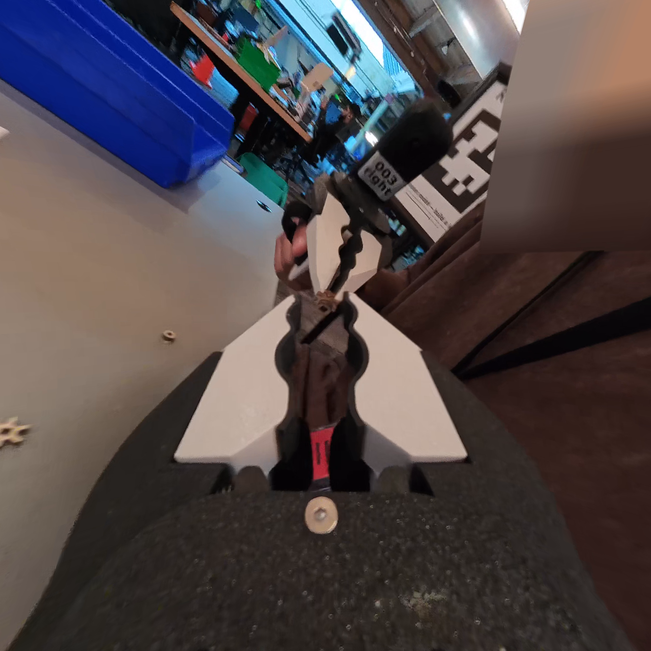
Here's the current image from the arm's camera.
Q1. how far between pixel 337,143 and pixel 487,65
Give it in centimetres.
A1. roughly 192.5 centimetres

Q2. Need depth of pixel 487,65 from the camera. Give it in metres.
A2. About 3.216 metres.

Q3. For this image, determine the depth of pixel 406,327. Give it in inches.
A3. Roughly 12.6 inches from the viewpoint.

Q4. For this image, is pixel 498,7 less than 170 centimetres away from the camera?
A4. no

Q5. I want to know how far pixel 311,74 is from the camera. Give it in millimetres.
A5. Estimated at 2079 millimetres.

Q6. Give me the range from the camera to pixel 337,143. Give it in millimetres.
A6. Roughly 3466 millimetres.

